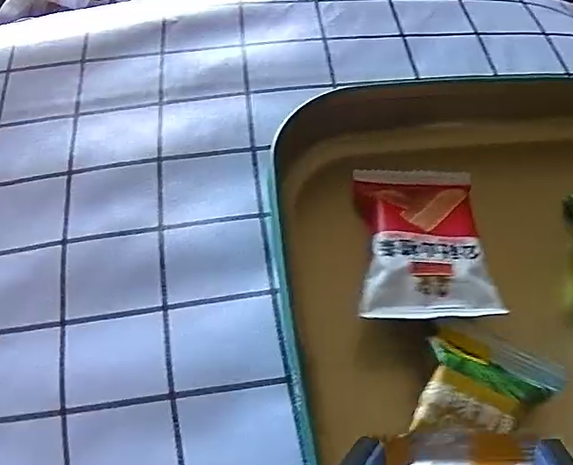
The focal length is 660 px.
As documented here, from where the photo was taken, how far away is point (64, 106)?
0.297 m

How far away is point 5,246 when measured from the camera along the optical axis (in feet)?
0.837

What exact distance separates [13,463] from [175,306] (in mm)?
82

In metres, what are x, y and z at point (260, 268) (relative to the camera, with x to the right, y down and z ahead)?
(-0.010, 0.013, 0.246)

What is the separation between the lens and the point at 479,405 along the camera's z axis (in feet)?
0.603

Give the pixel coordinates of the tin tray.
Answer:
(287,279)

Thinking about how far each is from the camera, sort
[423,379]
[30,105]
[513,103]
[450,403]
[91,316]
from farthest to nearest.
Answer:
[30,105] → [513,103] → [91,316] → [423,379] → [450,403]

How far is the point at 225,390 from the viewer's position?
0.712ft

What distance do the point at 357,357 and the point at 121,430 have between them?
0.280 feet

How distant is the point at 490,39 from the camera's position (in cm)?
32.4

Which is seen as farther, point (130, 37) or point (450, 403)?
point (130, 37)

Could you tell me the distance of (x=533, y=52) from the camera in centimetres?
31.8

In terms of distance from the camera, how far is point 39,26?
32.8 cm

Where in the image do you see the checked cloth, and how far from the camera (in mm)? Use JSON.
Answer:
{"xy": [12, 244], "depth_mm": 255}

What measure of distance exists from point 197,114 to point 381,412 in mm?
156

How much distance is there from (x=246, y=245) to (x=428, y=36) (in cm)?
15.4

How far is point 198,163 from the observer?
0.904 feet

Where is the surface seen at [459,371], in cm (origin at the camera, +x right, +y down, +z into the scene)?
(5.1, 4.2, 19.0)

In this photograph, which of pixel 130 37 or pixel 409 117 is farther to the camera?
pixel 130 37
